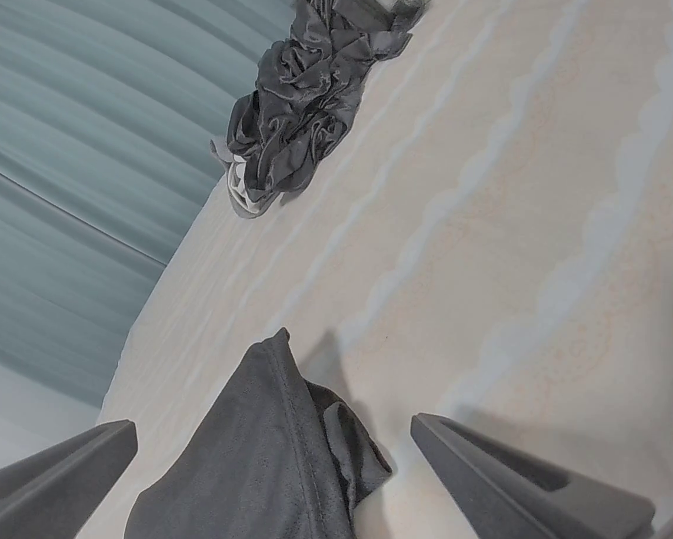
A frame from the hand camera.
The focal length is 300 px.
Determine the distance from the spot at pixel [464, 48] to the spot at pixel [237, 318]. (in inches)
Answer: About 12.9 in
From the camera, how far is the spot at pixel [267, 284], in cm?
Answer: About 29.1 cm
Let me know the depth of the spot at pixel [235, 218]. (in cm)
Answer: About 55.4 cm
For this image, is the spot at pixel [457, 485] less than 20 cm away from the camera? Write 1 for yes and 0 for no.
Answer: 1
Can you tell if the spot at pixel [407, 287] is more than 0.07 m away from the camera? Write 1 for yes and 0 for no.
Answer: 1
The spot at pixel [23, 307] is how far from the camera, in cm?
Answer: About 134.4 cm
